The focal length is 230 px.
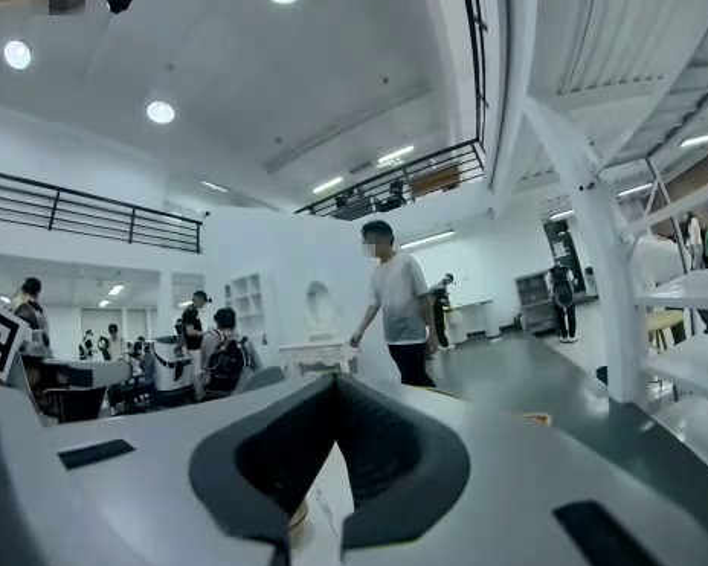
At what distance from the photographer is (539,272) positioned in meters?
3.68

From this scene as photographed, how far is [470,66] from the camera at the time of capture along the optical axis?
270.4 cm

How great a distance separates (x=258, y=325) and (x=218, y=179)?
4.15 m

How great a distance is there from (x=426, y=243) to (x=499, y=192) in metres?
1.77

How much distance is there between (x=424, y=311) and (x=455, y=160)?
3.55m

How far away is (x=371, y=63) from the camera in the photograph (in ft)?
10.63

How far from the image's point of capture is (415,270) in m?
1.64

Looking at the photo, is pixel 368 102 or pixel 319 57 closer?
pixel 319 57

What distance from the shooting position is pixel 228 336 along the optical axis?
1.69 metres

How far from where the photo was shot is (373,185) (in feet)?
15.23

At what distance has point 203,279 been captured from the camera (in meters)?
4.03

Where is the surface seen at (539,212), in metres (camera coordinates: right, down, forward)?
(3.656, -1.299, 3.722)

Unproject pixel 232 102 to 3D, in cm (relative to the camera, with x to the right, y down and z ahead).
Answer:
(-242.2, -359.1, 346.4)

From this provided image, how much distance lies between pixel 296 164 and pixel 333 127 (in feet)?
4.98

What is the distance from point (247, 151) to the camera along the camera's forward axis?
16.232ft

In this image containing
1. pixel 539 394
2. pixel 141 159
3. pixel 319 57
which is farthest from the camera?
pixel 141 159

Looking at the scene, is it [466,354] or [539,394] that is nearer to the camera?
[539,394]

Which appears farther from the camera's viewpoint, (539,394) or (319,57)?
(319,57)

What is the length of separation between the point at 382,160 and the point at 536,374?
5.81m

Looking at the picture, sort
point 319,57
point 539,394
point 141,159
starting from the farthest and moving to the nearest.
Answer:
point 141,159 → point 319,57 → point 539,394

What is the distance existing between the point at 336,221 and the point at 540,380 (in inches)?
116.16

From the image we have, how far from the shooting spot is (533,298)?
3700mm

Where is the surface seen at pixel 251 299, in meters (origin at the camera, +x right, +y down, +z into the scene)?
(-1.598, 0.278, 3.387)
